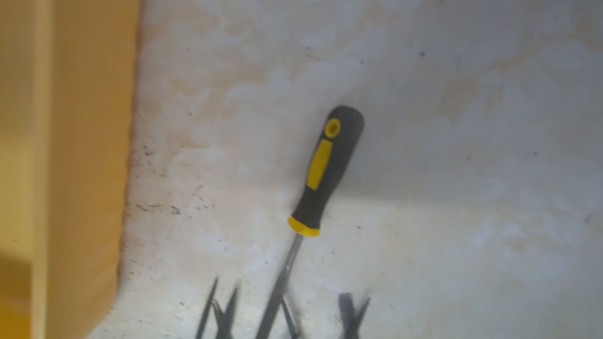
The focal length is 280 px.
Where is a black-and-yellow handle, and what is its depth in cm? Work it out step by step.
Position in the image: (342, 130)
Edge pixels: (310, 164), (341, 177)
Apparent size = sqrt((341 - 310)**2 + (177 - 164)**2) = 34 px
Real size ~ 1.7 cm
Depth = focal length * real size / apparent size = 280 * 1.7 / 34 = 14.0 cm
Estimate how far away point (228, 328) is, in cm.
17.2
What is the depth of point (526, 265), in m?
0.141
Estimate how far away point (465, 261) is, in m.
0.145
